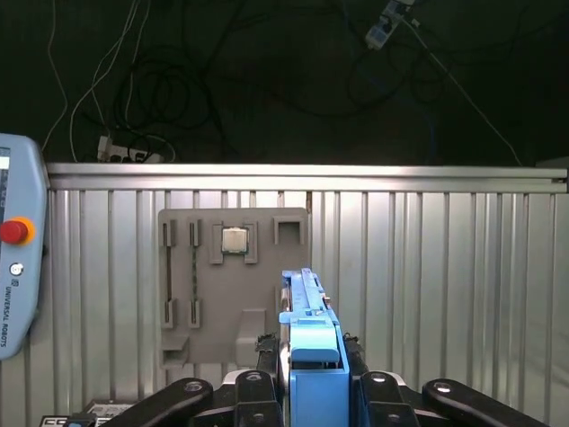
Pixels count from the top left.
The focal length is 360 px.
Say which is more distant from the camera: pixel [498, 13] or the disk near [308, 308]. Answer: pixel [498, 13]
How far is the teach pendant near [16, 260] away from the grey fixture plate near [205, 294]? A rough figure will do. Answer: around 0.25 m
Estimate the distance that separates the disk near [308, 308] and pixel [498, 13]. A rough figure will do. Answer: around 1.62 m
is pixel [258, 136] behind the grey fixture plate near [205, 294] depth-wise Answer: yes
I'd like the distance from the camera to pixel [368, 173]. A rough figure will do. Answer: around 0.50 m
What's the camera-distance offset of pixel [43, 131] beyond the teach pendant near [16, 260]? A rough figure will do. Answer: around 0.86 m
